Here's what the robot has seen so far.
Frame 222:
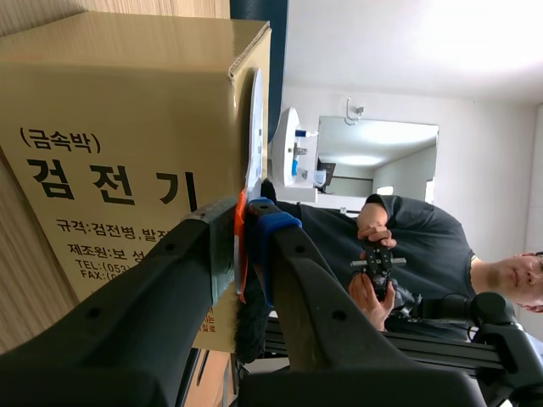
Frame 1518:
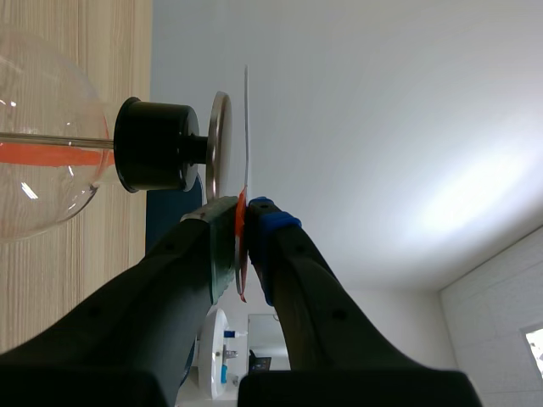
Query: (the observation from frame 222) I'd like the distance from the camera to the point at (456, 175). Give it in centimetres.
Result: 247.5 cm
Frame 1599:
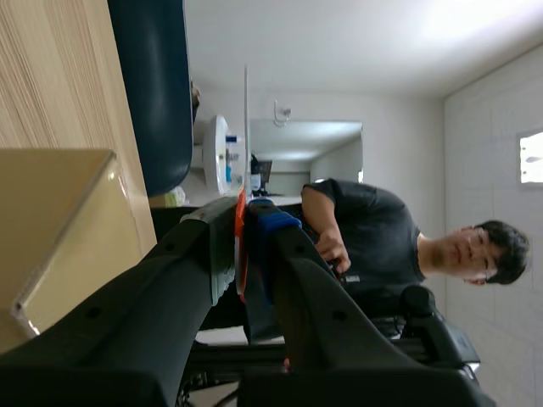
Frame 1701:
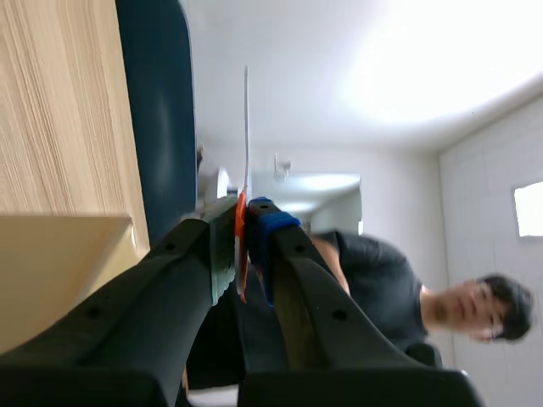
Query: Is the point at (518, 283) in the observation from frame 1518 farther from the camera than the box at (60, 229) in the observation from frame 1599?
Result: Yes
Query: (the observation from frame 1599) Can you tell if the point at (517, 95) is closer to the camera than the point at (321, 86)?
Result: Yes
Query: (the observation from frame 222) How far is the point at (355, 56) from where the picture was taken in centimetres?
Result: 211.2 cm
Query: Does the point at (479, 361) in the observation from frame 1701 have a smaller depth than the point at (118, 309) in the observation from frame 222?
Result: No
